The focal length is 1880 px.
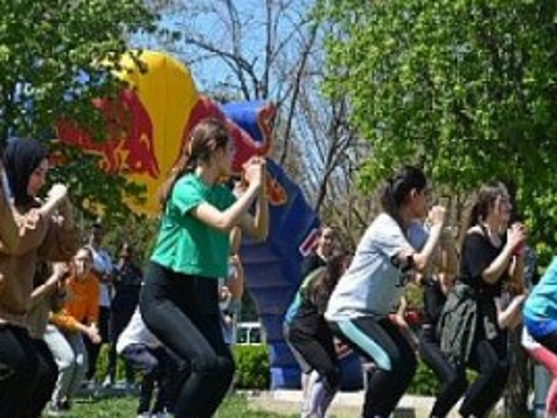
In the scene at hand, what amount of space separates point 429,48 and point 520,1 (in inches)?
40.9

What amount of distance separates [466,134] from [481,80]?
1.89ft

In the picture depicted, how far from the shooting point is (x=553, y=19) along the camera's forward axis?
19.2m

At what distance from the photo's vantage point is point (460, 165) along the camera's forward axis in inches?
756

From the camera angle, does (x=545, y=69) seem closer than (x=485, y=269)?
No

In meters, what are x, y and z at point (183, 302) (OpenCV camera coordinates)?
(-0.52, 0.51, 10.29)

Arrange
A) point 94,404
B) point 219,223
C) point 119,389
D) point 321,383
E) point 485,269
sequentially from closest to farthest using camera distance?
point 219,223 < point 485,269 < point 321,383 < point 94,404 < point 119,389

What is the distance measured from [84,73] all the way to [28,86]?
791 mm

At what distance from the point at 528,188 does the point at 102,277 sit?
6.38 meters

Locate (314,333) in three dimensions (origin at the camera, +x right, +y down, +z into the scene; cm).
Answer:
(31, 107, 1612)

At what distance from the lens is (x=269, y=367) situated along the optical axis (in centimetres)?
2763

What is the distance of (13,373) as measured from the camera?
10608 mm

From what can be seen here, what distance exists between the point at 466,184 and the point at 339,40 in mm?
2407

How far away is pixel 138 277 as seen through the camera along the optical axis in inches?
989

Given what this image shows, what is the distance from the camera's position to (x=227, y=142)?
1056cm

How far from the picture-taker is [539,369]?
18846 millimetres

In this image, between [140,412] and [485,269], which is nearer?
[485,269]

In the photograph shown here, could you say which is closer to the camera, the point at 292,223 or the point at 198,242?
the point at 198,242

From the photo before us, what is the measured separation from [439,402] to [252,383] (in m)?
14.0

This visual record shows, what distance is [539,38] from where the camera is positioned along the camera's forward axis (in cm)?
1919

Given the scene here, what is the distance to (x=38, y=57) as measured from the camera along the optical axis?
25903 mm

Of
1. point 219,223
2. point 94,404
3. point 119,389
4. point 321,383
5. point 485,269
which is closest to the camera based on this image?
point 219,223

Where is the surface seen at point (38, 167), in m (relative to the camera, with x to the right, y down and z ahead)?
(-1.34, -0.23, 10.56)
